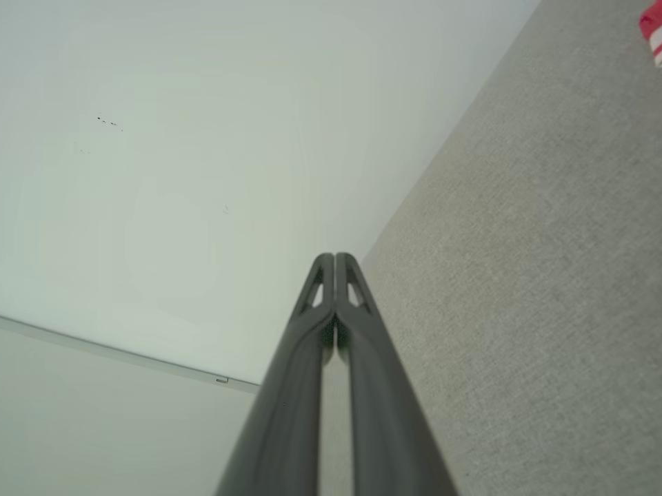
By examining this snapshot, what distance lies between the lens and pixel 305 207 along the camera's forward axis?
0.705m

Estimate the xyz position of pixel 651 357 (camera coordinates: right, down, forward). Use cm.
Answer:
(13.9, 4.7, 13.9)

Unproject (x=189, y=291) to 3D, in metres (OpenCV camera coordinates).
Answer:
(-0.368, 0.113, 0.870)

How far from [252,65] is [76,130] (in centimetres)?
36.1

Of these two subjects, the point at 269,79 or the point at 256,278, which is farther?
the point at 256,278

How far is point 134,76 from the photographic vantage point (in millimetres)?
555

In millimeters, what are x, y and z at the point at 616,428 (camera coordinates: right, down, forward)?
(126, 80, 143)

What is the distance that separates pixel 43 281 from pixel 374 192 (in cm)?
89.1

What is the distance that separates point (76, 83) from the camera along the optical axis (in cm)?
55.8

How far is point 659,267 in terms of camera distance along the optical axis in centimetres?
14.6

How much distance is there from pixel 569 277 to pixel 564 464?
0.311ft

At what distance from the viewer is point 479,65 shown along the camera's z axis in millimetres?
530

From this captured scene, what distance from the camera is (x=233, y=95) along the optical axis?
0.574 meters

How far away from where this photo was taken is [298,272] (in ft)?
2.662

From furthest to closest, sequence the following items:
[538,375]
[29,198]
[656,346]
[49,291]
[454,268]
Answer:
[49,291] > [29,198] > [454,268] > [538,375] > [656,346]

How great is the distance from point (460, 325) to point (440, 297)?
0.039m

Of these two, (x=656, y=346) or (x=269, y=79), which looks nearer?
(x=656, y=346)

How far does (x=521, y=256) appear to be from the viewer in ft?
0.718

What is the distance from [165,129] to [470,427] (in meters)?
0.653

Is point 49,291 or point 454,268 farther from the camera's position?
point 49,291

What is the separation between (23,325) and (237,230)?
0.729m

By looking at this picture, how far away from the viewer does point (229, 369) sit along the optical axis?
1087 millimetres

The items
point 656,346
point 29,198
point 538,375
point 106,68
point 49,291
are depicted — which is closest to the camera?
point 656,346
